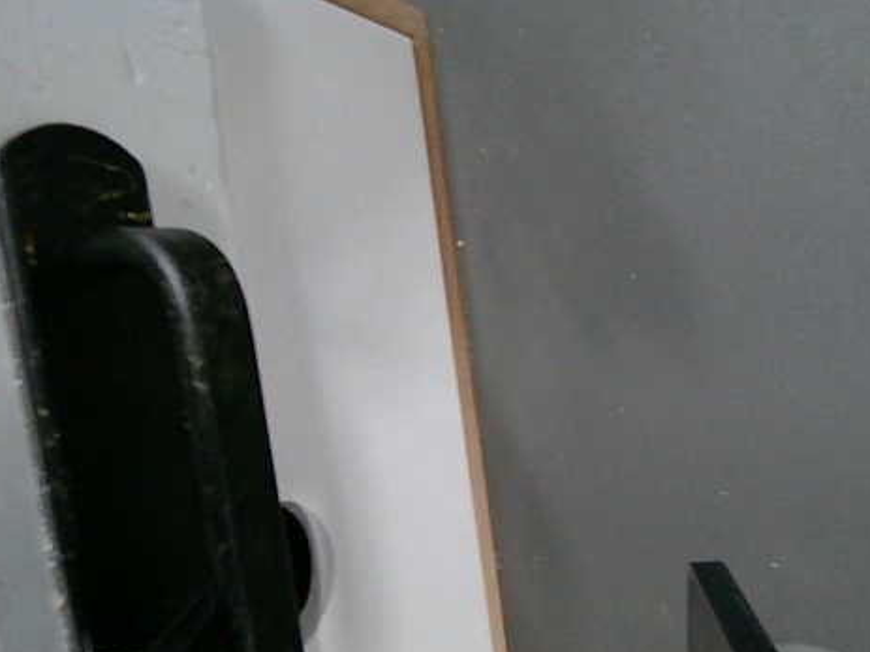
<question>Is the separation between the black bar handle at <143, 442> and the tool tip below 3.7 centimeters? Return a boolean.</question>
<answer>false</answer>
